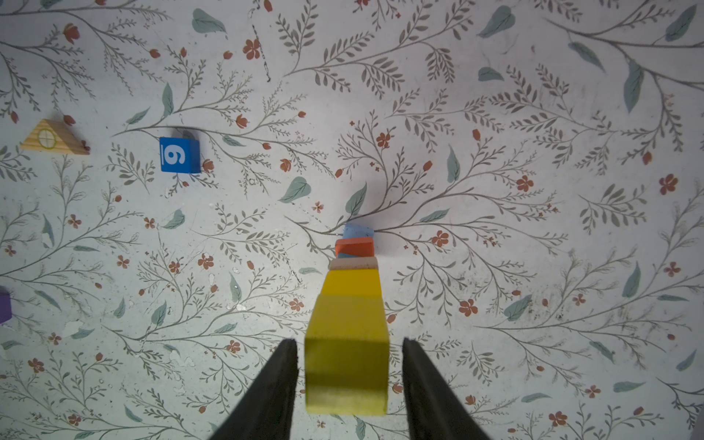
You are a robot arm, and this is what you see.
Operator: The blue cube at (179,151) is not as close as the yellow-green block at (348,333) to which side edge of the photo, left or right?
Robot: right
Operator: If the gripper visits the blue cube at (179,151) and then comes home, is the homeward part of the trip rightward as seen from the wrist camera?
Robot: yes
